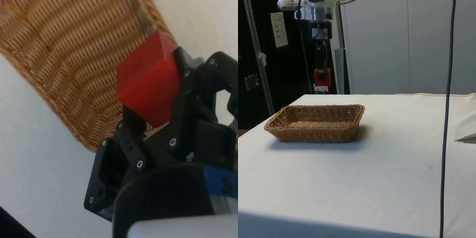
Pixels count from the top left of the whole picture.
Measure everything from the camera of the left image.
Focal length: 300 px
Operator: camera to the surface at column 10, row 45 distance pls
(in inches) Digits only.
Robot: 14.7
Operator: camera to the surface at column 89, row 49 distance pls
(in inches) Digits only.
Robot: 16.1
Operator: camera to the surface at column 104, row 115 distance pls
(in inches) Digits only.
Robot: 18.8
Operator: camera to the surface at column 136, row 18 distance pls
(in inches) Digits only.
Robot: 14.9
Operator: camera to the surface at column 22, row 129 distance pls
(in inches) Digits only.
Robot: 20.6
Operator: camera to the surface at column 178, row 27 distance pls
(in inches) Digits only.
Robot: 15.6
